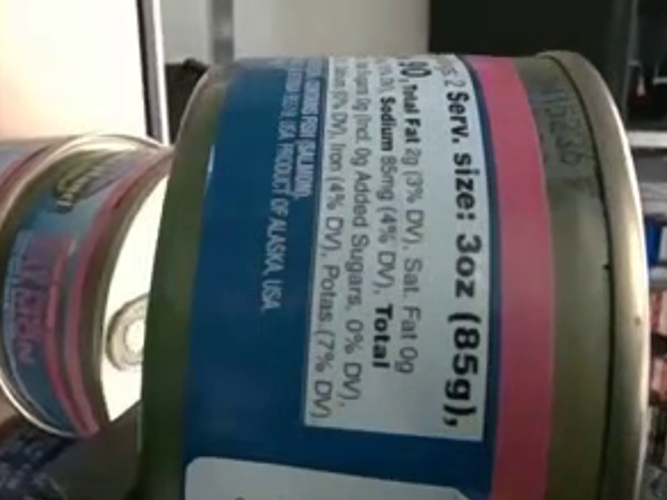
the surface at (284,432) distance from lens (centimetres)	7.0
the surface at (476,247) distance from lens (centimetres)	7.5
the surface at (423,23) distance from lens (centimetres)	248.9
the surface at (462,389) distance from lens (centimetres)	7.0
